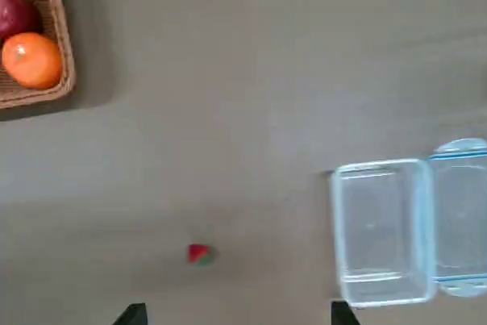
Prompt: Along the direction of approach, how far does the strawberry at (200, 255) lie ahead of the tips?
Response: ~322 millimetres

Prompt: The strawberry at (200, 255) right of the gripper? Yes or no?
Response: No

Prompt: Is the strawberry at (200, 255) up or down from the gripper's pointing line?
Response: Down

